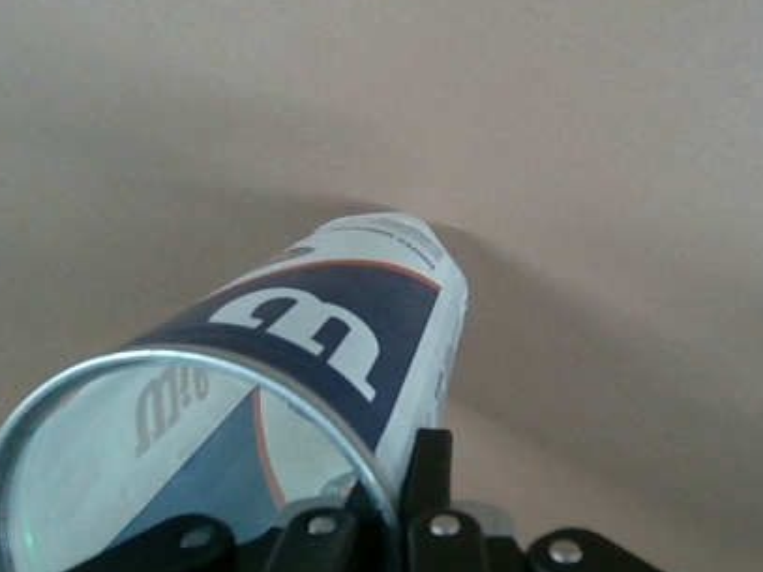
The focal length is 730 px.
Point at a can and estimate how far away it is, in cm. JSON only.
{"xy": [285, 394], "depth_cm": 12.3}
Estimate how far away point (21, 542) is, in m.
0.140
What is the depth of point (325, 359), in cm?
13.7
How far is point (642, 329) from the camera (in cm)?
33.3
